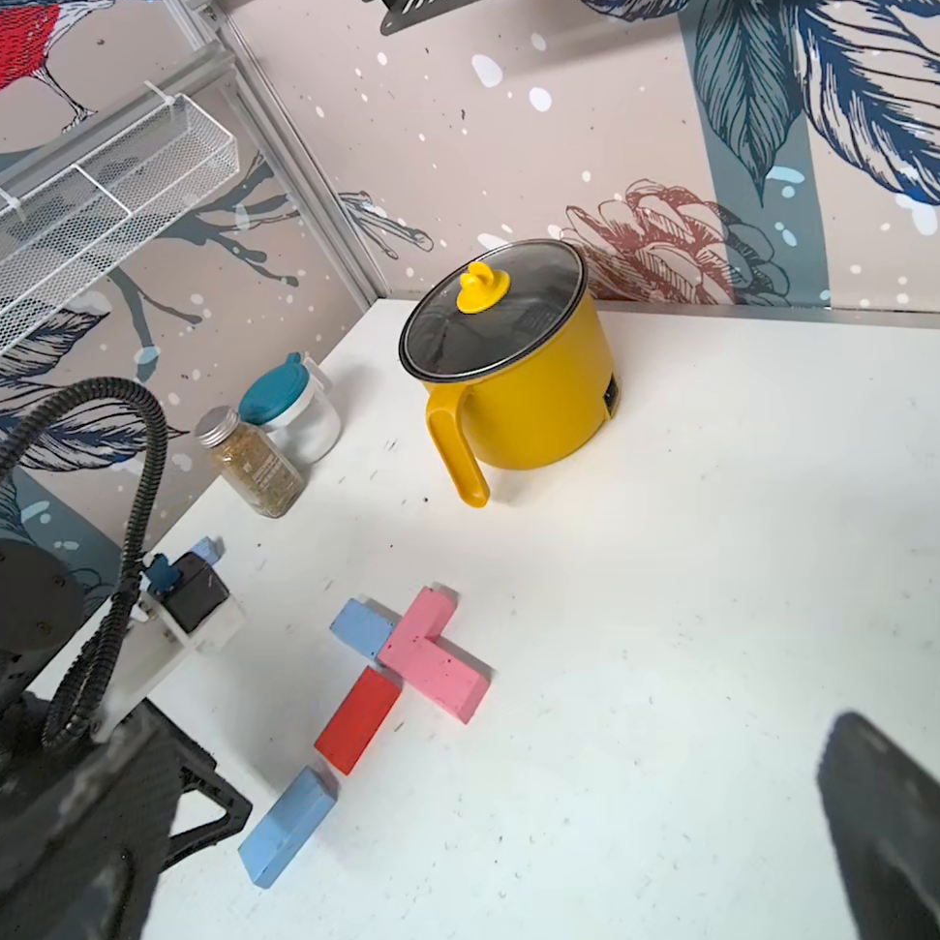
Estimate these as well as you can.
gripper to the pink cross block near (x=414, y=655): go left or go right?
Left.
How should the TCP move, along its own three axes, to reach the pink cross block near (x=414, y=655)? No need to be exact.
62 mm to the left, then 292 mm down, then 275 mm forward.
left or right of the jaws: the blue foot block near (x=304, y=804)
Left.
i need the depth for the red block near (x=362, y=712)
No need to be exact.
459 mm.
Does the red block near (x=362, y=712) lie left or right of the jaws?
Left.
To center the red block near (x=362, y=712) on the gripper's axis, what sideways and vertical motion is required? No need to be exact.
97 mm to the left, then 315 mm down.
